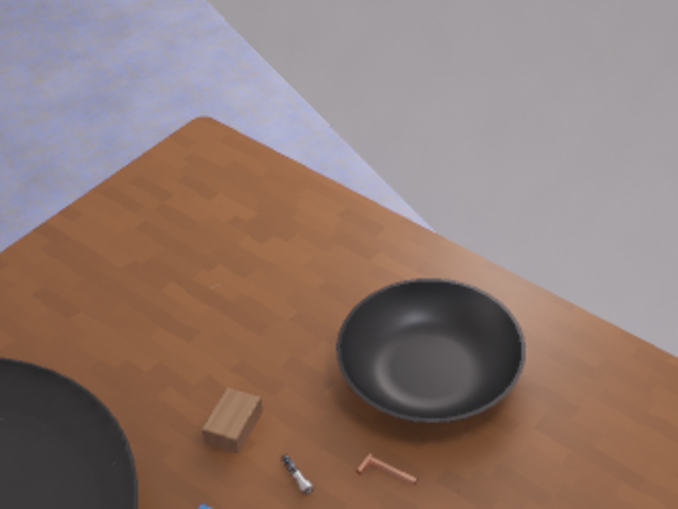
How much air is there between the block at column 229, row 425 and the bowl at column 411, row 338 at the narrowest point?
About 5.8 cm
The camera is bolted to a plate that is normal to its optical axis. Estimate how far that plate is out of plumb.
About 44°
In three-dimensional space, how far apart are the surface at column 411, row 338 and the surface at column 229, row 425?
About 15.3 cm
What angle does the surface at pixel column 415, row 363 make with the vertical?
About 90°
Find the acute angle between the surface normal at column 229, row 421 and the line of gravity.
About 1°
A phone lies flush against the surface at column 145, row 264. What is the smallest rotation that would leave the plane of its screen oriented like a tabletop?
About 0°
